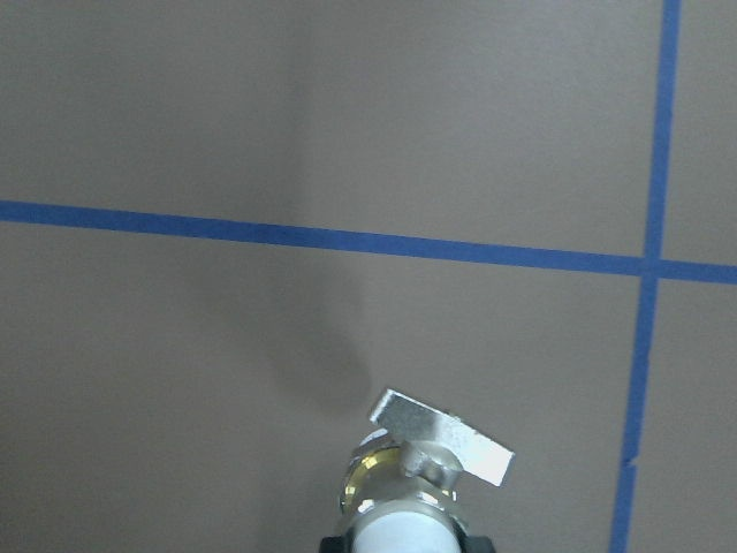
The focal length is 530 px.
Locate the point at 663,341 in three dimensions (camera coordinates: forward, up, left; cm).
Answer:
(28.4, -3.3, -15.7)

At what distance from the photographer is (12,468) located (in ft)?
0.861

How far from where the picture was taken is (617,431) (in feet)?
0.925

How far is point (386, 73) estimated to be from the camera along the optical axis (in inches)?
10.70

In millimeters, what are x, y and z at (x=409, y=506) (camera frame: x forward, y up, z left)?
(155, -66, -12)

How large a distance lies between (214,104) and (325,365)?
0.467 feet

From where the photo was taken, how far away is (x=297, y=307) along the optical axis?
0.271 meters

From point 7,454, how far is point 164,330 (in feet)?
0.321

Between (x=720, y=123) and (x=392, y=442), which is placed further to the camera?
(x=720, y=123)

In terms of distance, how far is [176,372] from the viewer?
267mm

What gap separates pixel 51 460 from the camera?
0.865 feet

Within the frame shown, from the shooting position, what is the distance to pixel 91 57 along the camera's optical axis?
0.859ft

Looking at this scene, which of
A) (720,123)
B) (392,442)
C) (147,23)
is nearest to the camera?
(392,442)

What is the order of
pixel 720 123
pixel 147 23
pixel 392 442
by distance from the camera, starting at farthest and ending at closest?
pixel 720 123
pixel 147 23
pixel 392 442

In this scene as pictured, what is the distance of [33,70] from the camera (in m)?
0.260

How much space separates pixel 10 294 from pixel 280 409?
0.471ft

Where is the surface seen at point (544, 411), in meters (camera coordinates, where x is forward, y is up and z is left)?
(0.280, -0.070, -0.092)

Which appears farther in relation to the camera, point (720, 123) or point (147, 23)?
point (720, 123)

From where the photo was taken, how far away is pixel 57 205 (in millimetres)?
262

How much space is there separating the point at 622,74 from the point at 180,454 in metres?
0.300

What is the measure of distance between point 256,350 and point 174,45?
157 millimetres

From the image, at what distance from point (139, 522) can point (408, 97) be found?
9.98 inches
